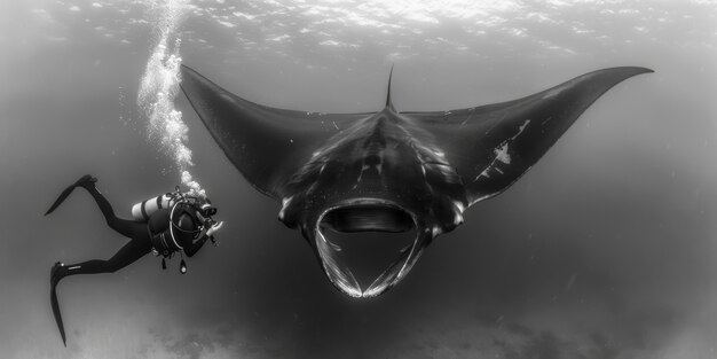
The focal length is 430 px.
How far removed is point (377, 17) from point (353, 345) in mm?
18520

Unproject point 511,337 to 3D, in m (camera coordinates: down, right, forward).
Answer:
(6.78, 6.56, 18.50)

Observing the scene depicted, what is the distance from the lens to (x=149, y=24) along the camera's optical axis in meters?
27.3

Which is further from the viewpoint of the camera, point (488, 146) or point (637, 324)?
point (637, 324)

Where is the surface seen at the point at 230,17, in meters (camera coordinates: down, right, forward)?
(-9.67, -7.64, 25.83)

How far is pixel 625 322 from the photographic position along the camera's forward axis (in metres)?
20.7

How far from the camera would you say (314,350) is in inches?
672

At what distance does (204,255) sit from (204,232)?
85.3 ft

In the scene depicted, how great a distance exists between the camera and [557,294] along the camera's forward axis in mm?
25531

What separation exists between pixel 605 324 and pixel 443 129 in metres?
20.3

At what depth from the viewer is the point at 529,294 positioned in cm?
2386

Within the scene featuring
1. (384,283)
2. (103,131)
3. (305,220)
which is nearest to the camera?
(384,283)

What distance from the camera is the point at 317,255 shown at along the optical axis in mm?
2453

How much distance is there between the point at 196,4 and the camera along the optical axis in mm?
24109

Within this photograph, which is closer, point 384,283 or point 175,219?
point 384,283

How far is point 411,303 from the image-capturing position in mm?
20000

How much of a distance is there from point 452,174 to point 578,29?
1078 inches

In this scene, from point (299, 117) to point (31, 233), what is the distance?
55139mm

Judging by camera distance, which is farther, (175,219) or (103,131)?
(103,131)

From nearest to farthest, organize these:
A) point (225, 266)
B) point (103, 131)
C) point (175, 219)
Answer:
point (175, 219)
point (225, 266)
point (103, 131)

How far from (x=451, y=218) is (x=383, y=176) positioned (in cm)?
57

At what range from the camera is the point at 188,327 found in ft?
64.2

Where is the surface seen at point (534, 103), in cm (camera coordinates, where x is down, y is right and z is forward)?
(-77, 179, 439)
